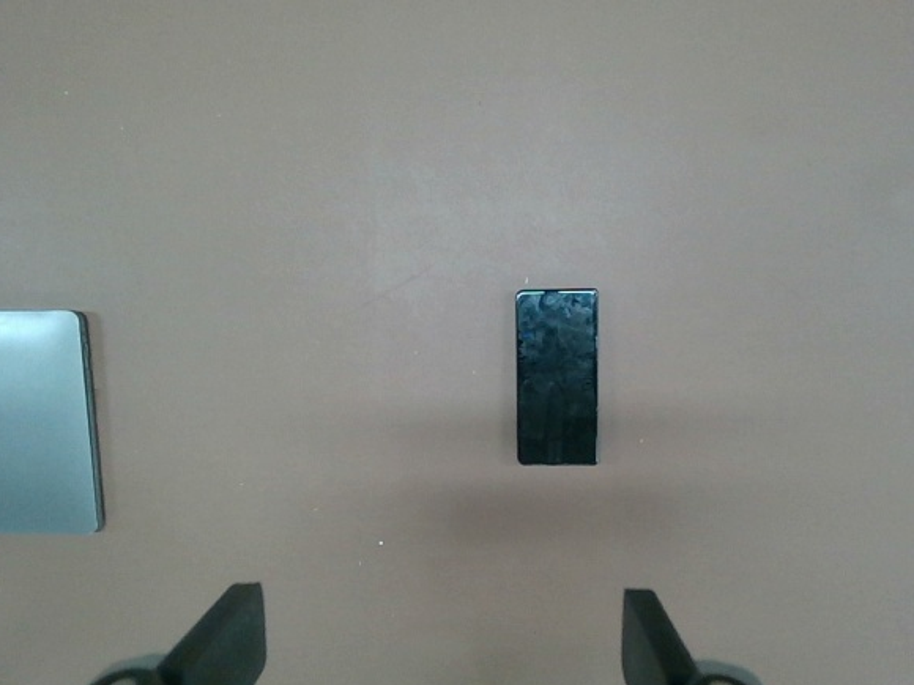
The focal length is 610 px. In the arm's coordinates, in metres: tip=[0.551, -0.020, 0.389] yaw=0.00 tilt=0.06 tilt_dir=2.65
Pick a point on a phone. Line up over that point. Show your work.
Phone: at (557, 318)
Going straight down, the gripper lands at: (495, 407)
Error right in the picture ≈ 0.055 m
Error up in the picture ≈ 0.079 m
Picture right, in the arm's axes = (cos(yaw), sin(yaw)) = (cos(0.00), sin(0.00)) = (1.000, 0.000)
Picture up, in the arm's axes = (-sin(yaw), cos(yaw)) = (0.000, 1.000)
Move = error right * picture right + error up * picture up = 0.055 * (1.000, 0.000) + 0.079 * (0.000, 1.000) = (0.055, 0.079) m
Target = tip + move = (0.551, -0.020) + (0.055, 0.079) = (0.606, 0.059) m
Length of the move = sqrt(0.055^2 + 0.079^2) = 0.096 m
Lined up already (within 0.02 m)? 0.096 >= 0.02, so no
